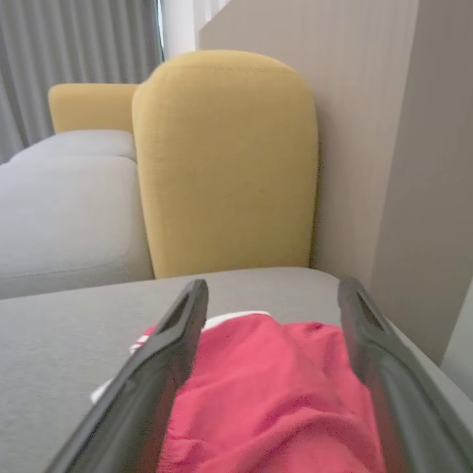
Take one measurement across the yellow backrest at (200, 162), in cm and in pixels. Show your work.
Physical size ≈ 30.5 cm
Edge pixels: (138, 167), (316, 153)
Size in the image = √((316 - 138)² + (167 - 153)²) = 179 px
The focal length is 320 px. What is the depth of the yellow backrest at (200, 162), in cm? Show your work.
Depth = focal length · physical size / size in the image = 320 · 30.5 / 179 = 54.5 cm
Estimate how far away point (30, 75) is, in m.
2.876
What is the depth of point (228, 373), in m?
0.221
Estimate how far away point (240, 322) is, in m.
0.259
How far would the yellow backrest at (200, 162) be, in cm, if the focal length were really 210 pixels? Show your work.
Depth = focal length · physical size / size in the image = 210 · 30.5 / 179 = 35.8 cm
